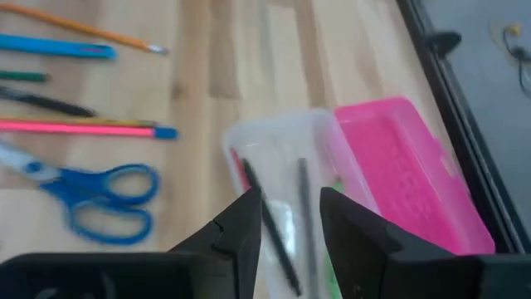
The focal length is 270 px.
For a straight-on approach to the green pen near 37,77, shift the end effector 243 mm left and 30 mm up.
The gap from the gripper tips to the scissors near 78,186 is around 221 mm.
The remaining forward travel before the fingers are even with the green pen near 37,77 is 185 mm.
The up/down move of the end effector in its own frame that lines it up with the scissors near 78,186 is 58 mm down.
